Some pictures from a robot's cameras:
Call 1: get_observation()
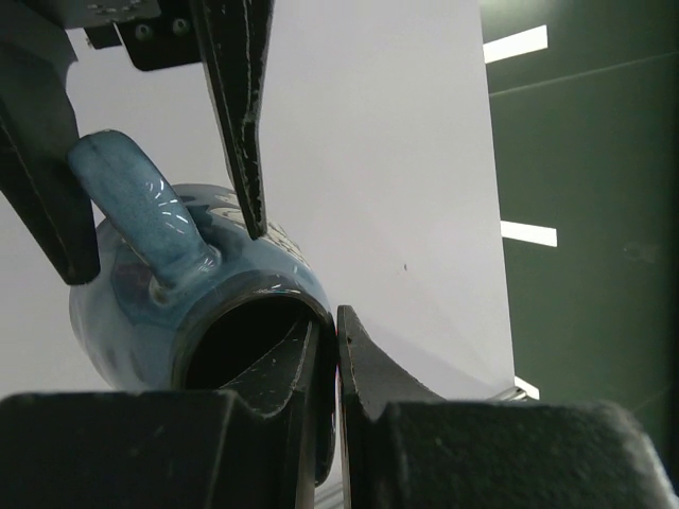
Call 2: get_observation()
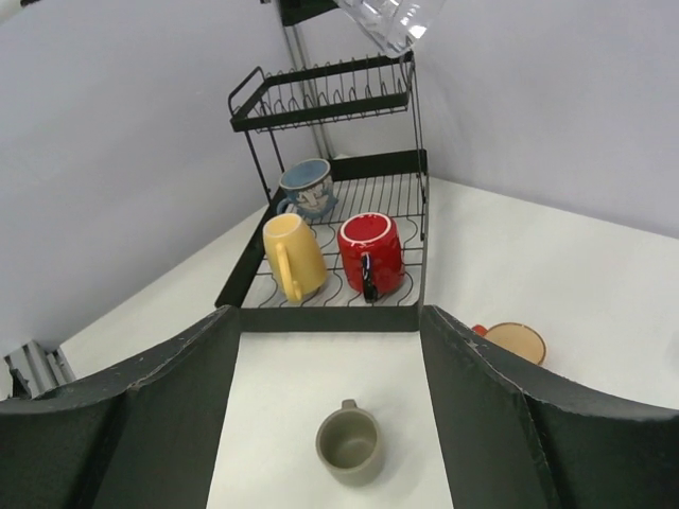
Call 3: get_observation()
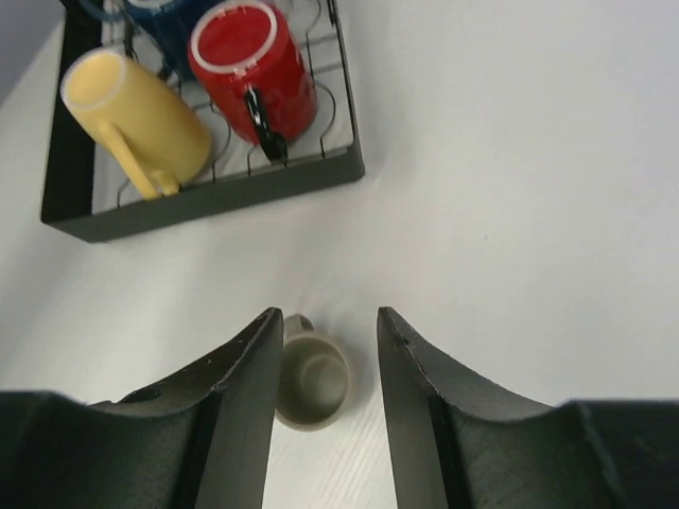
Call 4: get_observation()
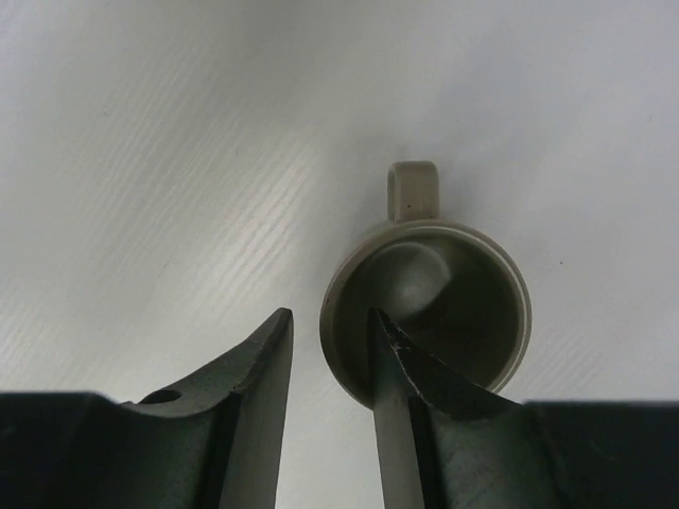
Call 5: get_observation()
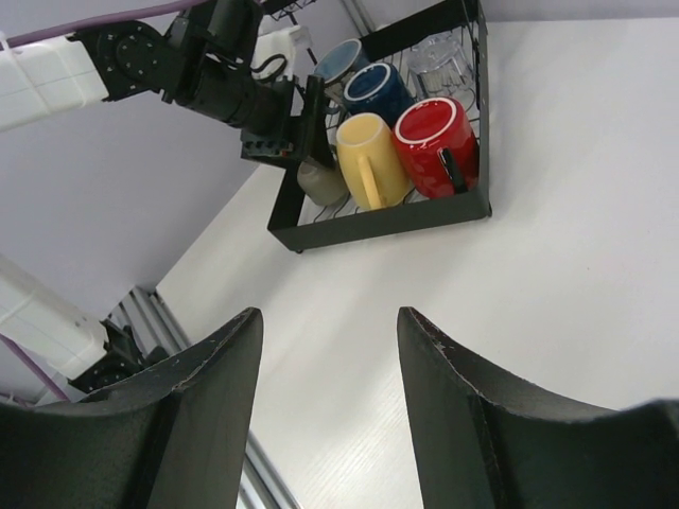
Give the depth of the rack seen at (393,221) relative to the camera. approximately 0.492 metres
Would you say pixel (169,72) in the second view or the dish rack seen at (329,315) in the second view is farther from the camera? pixel (169,72) in the second view
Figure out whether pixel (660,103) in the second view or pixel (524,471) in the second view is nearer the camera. pixel (524,471) in the second view
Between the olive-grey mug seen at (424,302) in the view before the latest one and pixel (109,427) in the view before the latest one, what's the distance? approximately 0.148 metres
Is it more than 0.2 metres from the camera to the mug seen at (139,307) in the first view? nope
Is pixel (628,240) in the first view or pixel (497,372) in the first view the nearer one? pixel (497,372) in the first view
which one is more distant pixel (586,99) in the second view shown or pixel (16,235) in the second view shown pixel (16,235) in the second view shown
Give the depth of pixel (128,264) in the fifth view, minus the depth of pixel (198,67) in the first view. 0.241 metres
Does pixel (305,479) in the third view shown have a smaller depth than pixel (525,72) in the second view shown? yep
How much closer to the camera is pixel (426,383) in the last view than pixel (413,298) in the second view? 0.481 metres
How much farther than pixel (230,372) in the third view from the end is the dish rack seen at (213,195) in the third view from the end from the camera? approximately 0.263 metres
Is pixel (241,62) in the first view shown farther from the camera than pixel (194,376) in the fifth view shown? yep
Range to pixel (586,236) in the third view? approximately 0.323 metres
